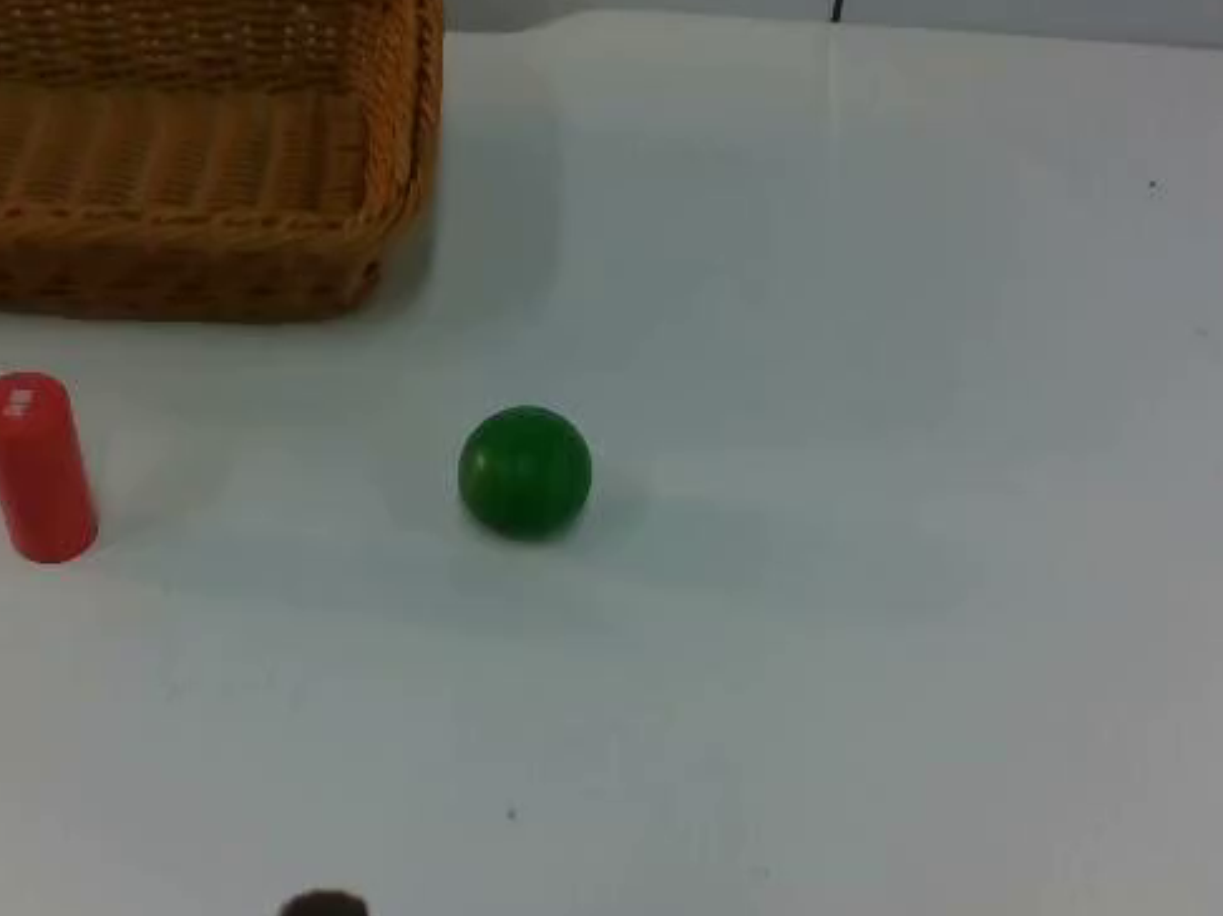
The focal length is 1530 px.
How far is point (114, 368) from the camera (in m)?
0.571
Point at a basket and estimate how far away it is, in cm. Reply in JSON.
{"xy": [39, 265], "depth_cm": 56.1}
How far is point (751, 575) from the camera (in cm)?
50.6
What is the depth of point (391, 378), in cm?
56.8
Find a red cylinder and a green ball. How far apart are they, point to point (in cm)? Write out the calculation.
Red cylinder: at (39, 466), depth: about 47.7 cm
Green ball: at (522, 471), depth: about 49.2 cm
Gap in the image plane: about 15.1 cm
Depth gap = 49.2 - 47.7 = 1.5 cm
Distance = sqrt(gap in the image plane^2 + depth gap^2) = sqrt(15.1^2 + 1.5^2) = 15.2 cm
